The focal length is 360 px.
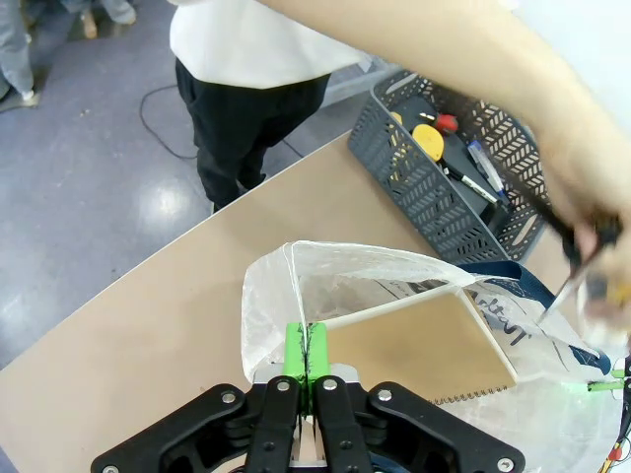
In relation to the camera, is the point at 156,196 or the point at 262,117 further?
the point at 156,196

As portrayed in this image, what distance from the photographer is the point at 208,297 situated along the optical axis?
0.41 metres

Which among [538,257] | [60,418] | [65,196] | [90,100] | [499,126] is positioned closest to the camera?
[60,418]

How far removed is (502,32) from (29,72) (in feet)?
6.20

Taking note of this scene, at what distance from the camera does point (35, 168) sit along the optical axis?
1.18 meters

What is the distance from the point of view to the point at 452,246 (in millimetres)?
480

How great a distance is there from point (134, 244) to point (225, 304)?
995mm

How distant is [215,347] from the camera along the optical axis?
0.40 meters

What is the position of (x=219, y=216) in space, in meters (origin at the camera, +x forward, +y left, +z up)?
(0.438, 0.120, 0.031)

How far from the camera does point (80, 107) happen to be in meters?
1.29

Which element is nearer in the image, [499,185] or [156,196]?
[499,185]

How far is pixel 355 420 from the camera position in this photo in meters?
0.09

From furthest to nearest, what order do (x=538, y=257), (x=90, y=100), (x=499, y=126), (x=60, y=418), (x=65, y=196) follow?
(x=90, y=100), (x=65, y=196), (x=538, y=257), (x=499, y=126), (x=60, y=418)

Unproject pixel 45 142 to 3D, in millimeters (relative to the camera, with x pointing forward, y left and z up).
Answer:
(1214, 1186, 434)

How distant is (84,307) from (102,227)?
100.7 centimetres

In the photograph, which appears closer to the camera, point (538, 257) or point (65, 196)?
point (538, 257)

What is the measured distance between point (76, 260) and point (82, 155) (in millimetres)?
452

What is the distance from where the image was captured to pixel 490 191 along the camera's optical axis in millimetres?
576

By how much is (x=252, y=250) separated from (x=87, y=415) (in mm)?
301

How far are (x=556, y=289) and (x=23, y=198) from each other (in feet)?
5.89

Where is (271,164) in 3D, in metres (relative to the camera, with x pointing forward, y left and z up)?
(1.456, 0.181, 0.320)

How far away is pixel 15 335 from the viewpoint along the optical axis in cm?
99.5

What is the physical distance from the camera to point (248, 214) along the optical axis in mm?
449
